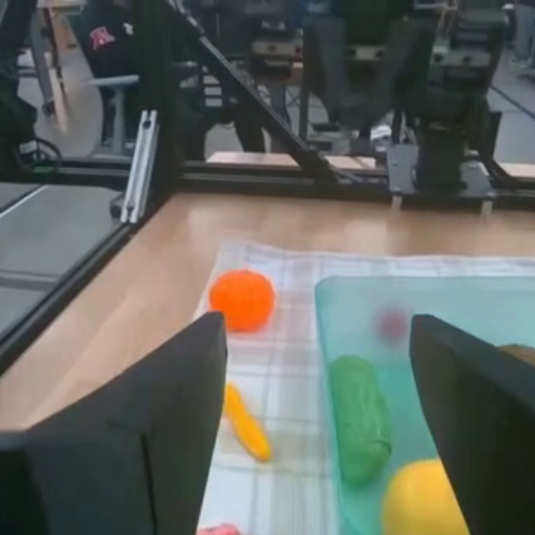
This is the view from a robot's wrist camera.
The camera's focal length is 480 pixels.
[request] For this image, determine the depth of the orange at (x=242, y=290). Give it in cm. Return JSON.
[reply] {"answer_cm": 37.6}
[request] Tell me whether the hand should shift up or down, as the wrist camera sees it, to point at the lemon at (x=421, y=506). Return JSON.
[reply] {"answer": "down"}
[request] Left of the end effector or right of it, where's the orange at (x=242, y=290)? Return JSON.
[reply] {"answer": "left"}
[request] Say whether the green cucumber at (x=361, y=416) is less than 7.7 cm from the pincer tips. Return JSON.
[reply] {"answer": false}
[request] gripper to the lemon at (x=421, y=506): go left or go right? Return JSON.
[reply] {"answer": "right"}
